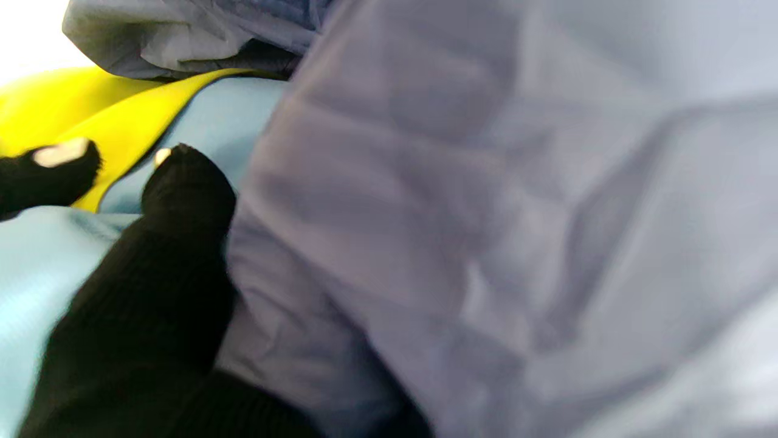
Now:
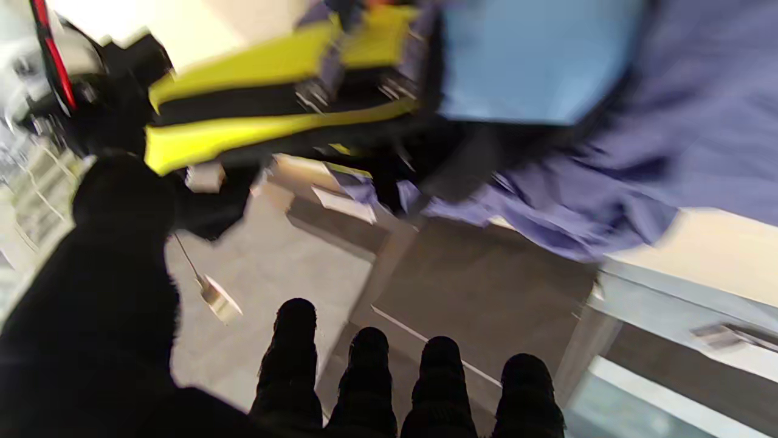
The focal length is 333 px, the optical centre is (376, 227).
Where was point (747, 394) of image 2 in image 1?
out of view
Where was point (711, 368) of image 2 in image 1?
out of view
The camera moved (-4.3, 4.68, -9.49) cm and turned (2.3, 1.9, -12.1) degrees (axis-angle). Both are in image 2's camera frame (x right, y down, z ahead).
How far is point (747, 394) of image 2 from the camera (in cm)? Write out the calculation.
Match in image 1: out of view, so can't triangulate
Estimated depth ≈ 39.6 cm
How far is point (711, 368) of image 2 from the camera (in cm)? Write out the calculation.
Match in image 1: out of view, so can't triangulate
Estimated depth ≈ 42.1 cm
